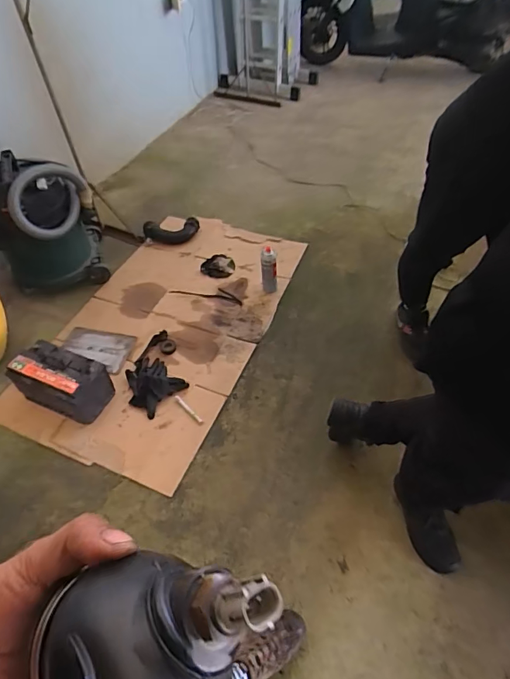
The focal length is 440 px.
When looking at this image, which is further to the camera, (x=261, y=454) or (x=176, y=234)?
(x=176, y=234)

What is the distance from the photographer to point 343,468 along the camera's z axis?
4.734 ft

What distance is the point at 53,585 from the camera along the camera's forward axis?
22.9 cm

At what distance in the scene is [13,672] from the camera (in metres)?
0.227

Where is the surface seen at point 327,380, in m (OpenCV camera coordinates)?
(0.272, 0.156, 1.676)

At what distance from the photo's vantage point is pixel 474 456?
750 millimetres

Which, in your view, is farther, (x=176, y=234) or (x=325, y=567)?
(x=176, y=234)

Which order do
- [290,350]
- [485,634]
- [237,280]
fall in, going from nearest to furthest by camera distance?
[485,634] → [290,350] → [237,280]

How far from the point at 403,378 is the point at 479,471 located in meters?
0.846

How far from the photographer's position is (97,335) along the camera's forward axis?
1.782 meters

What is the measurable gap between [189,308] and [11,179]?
0.814 meters

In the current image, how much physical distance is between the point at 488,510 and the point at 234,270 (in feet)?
4.519

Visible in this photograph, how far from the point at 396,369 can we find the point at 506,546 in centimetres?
65.6

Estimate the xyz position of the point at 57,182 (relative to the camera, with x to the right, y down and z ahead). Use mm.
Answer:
(-769, -612, 1731)

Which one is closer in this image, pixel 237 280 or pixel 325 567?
pixel 325 567

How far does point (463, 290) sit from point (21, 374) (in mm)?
1376

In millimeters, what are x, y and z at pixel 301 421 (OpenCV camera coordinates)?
(162, 284, 1544)

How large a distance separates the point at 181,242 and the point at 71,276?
0.550m

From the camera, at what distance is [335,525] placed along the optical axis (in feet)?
4.385

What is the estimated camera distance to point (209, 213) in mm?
2420

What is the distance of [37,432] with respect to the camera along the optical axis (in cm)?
155.8

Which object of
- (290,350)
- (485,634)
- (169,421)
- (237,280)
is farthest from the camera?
(237,280)

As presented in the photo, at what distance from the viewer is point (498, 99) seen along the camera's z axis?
3.496 ft
